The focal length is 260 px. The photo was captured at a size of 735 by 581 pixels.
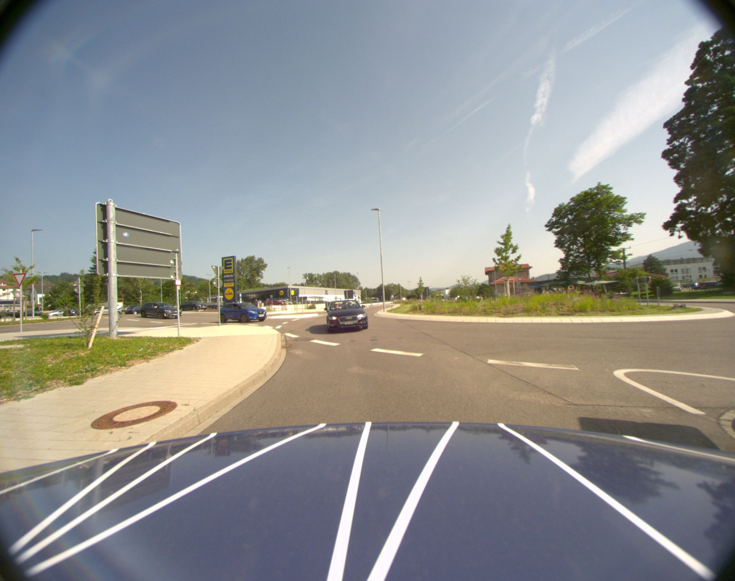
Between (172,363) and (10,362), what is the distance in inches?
153

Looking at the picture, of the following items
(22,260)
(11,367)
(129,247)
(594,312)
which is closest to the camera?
(11,367)

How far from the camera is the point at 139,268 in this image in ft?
37.5

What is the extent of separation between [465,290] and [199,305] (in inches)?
1450

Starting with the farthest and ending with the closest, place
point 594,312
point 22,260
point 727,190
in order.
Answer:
point 727,190 → point 22,260 → point 594,312

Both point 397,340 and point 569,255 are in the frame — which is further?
point 569,255

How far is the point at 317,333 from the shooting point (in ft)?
39.7

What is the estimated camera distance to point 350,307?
12.8 meters

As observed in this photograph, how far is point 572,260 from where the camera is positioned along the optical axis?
38.3m

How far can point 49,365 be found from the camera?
6.08 meters

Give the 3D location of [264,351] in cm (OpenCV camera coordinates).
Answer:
(-313, 176, 778)

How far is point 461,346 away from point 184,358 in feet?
25.0

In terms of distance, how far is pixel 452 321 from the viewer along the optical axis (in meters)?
12.5

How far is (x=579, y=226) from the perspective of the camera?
1474 inches

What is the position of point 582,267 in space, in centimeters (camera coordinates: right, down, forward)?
(2940, -350, 3546)

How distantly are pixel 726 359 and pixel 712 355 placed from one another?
0.26 metres

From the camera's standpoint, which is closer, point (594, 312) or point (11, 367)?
point (11, 367)

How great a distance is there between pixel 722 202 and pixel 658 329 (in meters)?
31.6

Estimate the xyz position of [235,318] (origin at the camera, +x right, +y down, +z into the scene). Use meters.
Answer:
(-10.56, 1.96, 20.36)

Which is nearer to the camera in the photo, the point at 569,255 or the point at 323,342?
the point at 323,342

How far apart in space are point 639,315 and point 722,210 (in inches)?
1211

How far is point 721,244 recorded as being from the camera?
26.3 meters

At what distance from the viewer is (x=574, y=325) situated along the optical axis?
1022 cm
